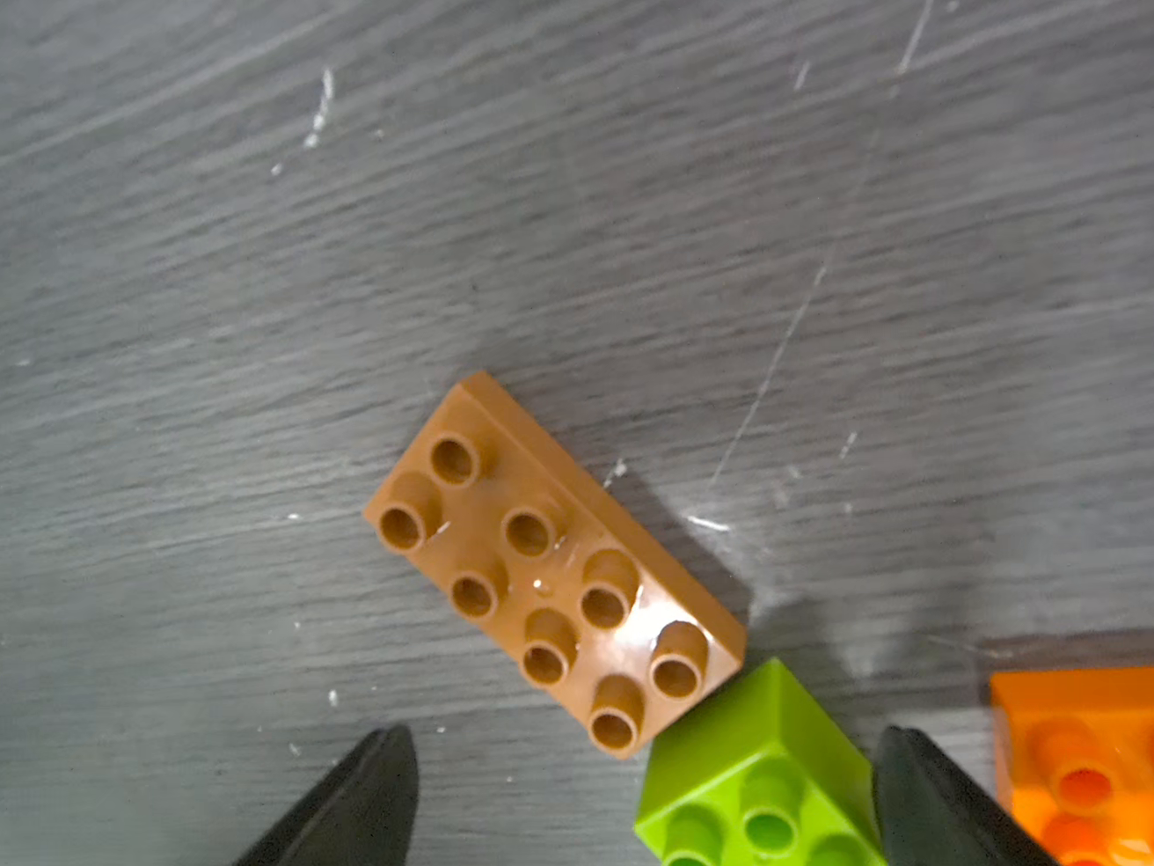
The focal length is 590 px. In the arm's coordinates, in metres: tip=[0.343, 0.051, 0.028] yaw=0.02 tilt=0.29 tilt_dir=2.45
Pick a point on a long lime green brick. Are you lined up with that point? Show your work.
Long lime green brick: pixel (754, 820)
Going straight down, the gripper lands at: (677, 724)
Offset right in the picture: about 0.014 m
Offset up in the picture: about -0.007 m
Picture right, in the arm's axes = (cos(yaw), sin(yaw)) = (cos(0.02), sin(0.02)) = (1.000, 0.020)
Picture up, in the arm's axes = (-sin(yaw), cos(yaw)) = (-0.020, 1.000)
Move = offset right * picture right + offset up * picture up = 0.014 * (1.000, 0.020) + (-0.007) * (-0.020, 1.000) = (0.014, -0.007) m
New position = tip + move = (0.343, 0.051) + (0.014, -0.007) = (0.357, 0.044) m
Distance to move = sqrt(0.014^2 + (-0.007)^2) = 0.016 m
Lined up (within 0.02 m)? 0.016 < 0.02, so yes
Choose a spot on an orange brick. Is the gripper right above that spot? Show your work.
Orange brick: pixel (490, 509)
Going straight down, the gripper lands at: (677, 724)
Offset right in the picture: about -0.032 m
Offset up in the picture: about 0.034 m
Picture right, in the arm's axes = (cos(yaw), sin(yaw)) = (cos(0.02), sin(0.02)) = (1.000, 0.020)
Picture up, in the arm's axes = (-sin(yaw), cos(yaw)) = (-0.020, 1.000)
Move = offset right * picture right + offset up * picture up = -0.032 * (1.000, 0.020) + 0.034 * (-0.020, 1.000) = (-0.033, 0.033) m
New position = tip + move = (0.343, 0.051) + (-0.033, 0.033) = (0.310, 0.084) m
Distance to move = sqrt((-0.033)^2 + 0.033^2) = 0.047 m
Lined up (within 0.02 m)? 0.047 >= 0.02, so no
